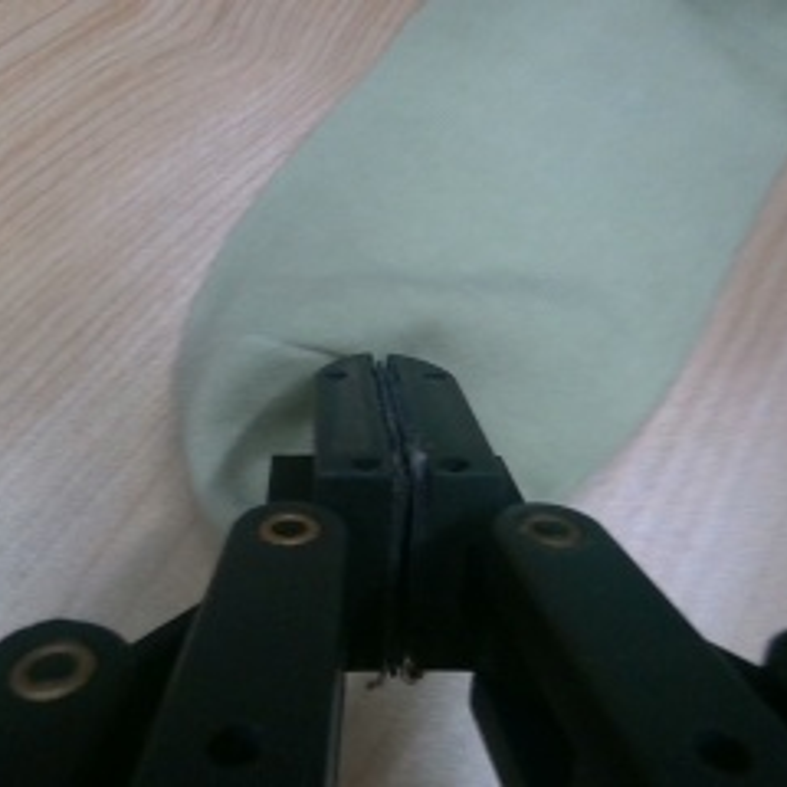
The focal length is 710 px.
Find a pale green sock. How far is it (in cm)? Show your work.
Pixel: (493, 231)
Edge pixels: (334, 112), (688, 351)
Size in pixels = sqrt((688 - 334)^2 + (351 - 112)^2) = 427 px
Physical size ≈ 7.9 cm
Distance = focal length * physical size / size in pixels = 710 * 7.9 / 427 = 13.1 cm
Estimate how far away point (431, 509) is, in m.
0.075
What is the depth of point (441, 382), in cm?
9.5
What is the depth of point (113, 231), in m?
0.126
